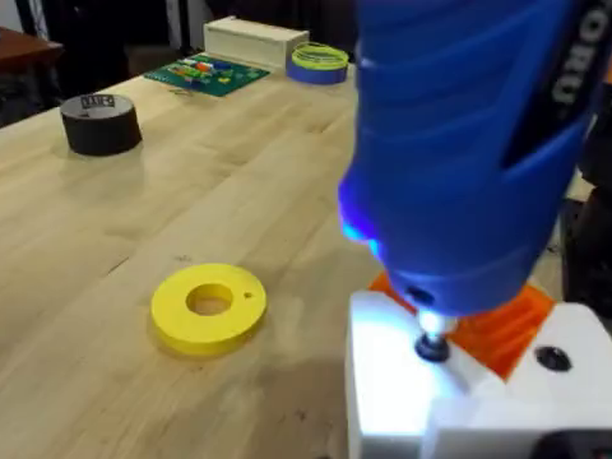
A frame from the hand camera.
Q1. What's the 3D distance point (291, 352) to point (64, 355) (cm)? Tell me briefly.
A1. 16.2 cm or so.

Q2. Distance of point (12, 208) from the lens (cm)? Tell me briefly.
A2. About 48.2 cm from the camera.

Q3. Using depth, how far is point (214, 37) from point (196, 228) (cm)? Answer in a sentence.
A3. They're about 61.7 cm apart.

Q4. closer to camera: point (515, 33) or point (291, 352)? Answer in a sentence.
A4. Pretty sure it's point (515, 33).

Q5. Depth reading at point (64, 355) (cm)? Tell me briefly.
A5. Somewhere near 34.0 cm.

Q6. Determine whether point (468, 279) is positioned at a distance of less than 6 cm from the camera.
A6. No

